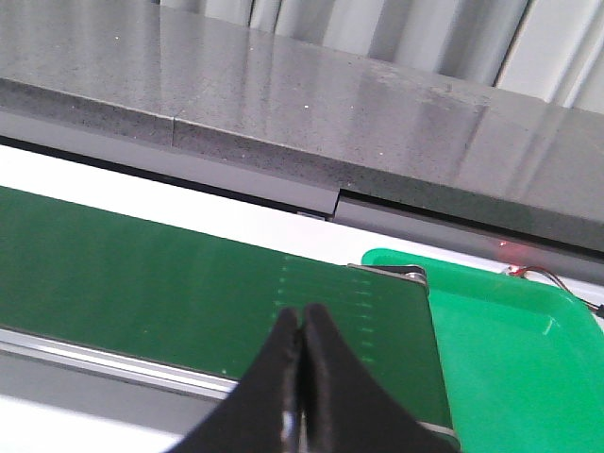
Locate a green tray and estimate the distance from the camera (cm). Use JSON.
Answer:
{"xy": [501, 341], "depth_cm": 49.7}

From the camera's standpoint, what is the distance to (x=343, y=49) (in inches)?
42.90

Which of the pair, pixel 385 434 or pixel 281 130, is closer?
pixel 385 434

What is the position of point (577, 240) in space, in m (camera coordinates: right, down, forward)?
(0.350, 0.031, 0.590)

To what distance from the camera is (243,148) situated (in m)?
0.58

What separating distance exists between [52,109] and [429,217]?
501 mm

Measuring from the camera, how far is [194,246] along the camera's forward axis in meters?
0.41

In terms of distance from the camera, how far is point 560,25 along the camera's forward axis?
3.336 feet

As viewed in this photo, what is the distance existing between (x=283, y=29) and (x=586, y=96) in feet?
2.37

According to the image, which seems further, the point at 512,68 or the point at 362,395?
the point at 512,68

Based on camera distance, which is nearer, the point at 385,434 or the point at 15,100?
the point at 385,434

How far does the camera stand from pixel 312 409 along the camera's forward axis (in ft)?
0.28

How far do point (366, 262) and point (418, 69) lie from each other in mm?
728

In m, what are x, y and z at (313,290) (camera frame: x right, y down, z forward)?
(0.013, 0.064, 0.396)

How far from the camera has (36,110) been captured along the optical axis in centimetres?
58.8

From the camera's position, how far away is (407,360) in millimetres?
351

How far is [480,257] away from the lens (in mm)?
631
